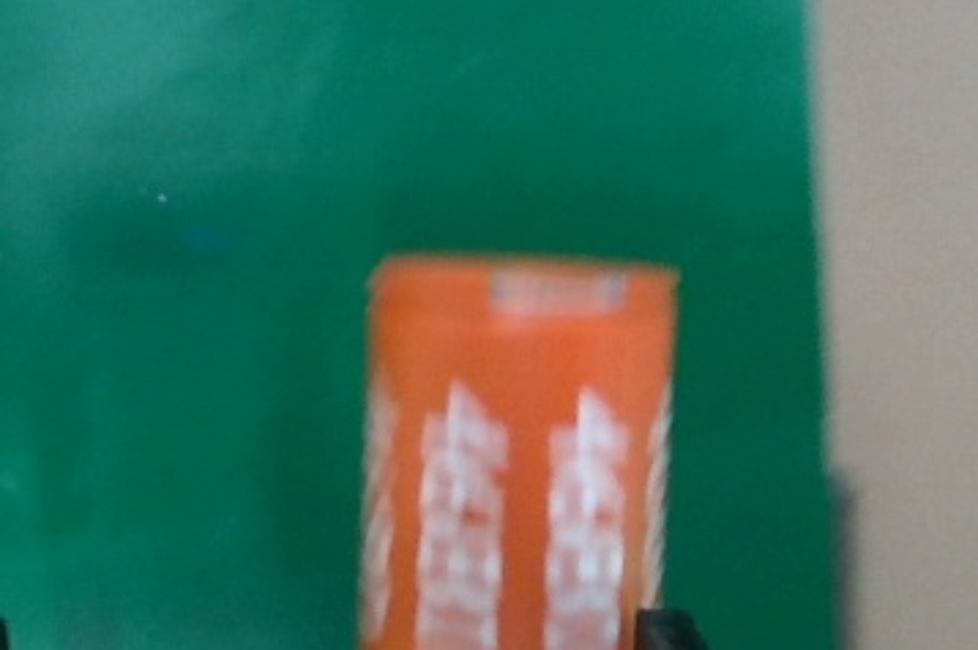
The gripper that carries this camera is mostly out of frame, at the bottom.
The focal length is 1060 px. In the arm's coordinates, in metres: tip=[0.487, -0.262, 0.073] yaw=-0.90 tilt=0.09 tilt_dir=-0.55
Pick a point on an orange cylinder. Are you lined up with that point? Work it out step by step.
Orange cylinder: at (517, 370)
Going straight down, the gripper lands at: (328, 605)
Error right in the picture ≈ 0.026 m
Error up in the picture ≈ 0.046 m
Picture right, in the arm's axes = (cos(yaw), sin(yaw)) = (cos(-0.90), sin(-0.90)) = (0.622, -0.783)
Picture up, in the arm's axes = (-sin(yaw), cos(yaw)) = (0.783, 0.622)
Move = error right · picture right + error up · picture up = 0.026 · (0.622, -0.783) + 0.046 · (0.783, 0.622) = (0.052, 0.008) m
Target = tip + move = (0.487, -0.262) + (0.052, 0.008) = (0.539, -0.254) m
Distance to move = √(0.052² + 0.008²) = 0.053 m
Lined up (within 0.02 m)? 0.053 ≥ 0.02, so no
